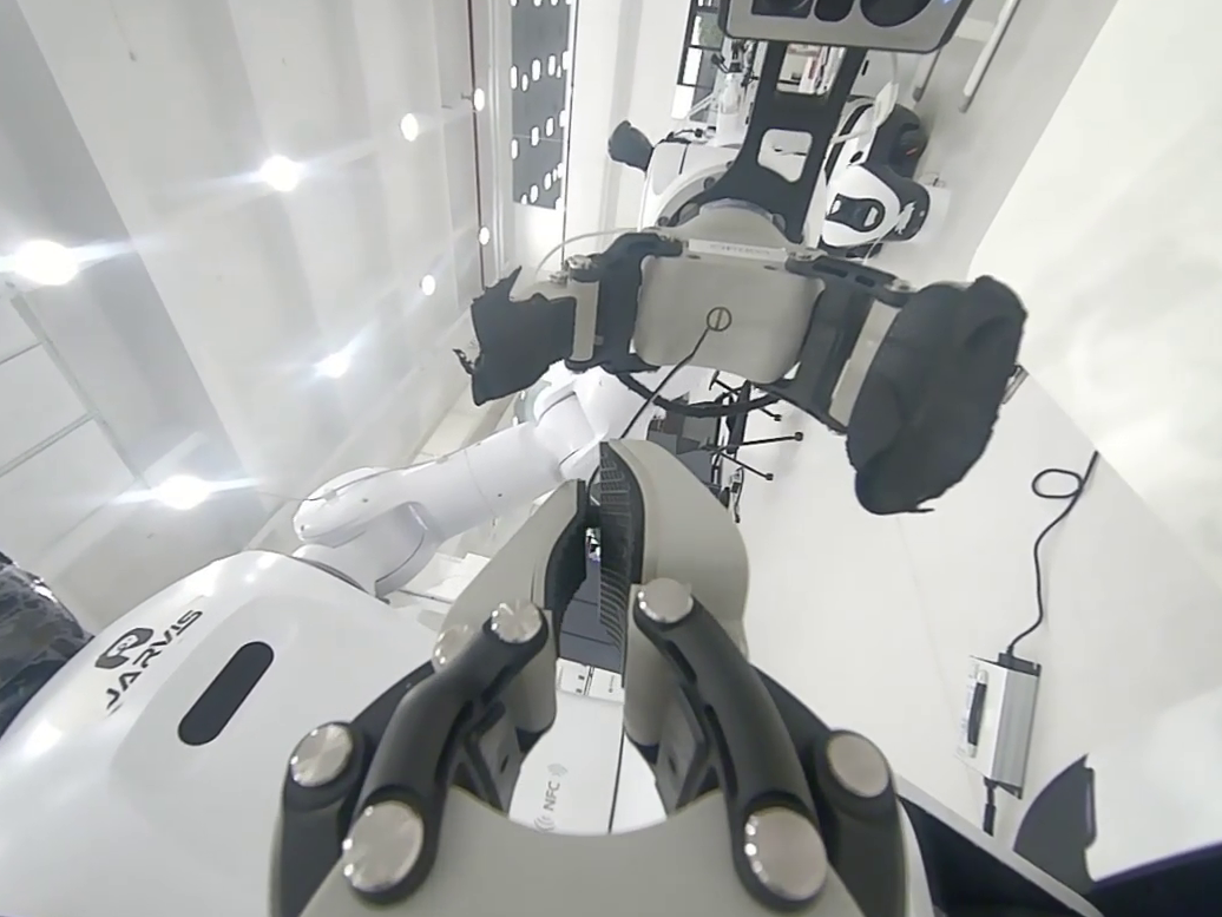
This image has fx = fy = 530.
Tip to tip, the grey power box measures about 268 millimeters.
